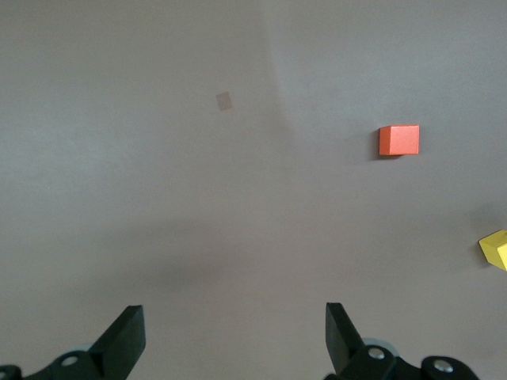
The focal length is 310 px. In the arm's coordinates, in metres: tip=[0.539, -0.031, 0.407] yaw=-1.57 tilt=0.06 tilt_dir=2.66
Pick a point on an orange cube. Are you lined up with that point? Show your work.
Orange cube: at (398, 138)
Going straight down, the gripper lands at: (257, 195)
Error right in the image ≈ 0.238 m
Error up in the image ≈ 0.098 m
Image right, in the arm's axes = (cos(yaw), sin(yaw)) = (cos(-1.57), sin(-1.57)) = (0.001, -1.000)
Image up, in the arm's axes = (-sin(yaw), cos(yaw)) = (1.000, 0.001)
Move = error right * image right + error up * image up = 0.238 * (0.001, -1.000) + 0.098 * (1.000, 0.001) = (0.098, -0.238) m
Goal = tip + move = (0.539, -0.031) + (0.098, -0.238) = (0.637, -0.269) m
Distance to move = sqrt(0.098^2 + (-0.238)^2) = 0.257 m
Lined up (within 0.02 m)? 0.257 >= 0.02, so no
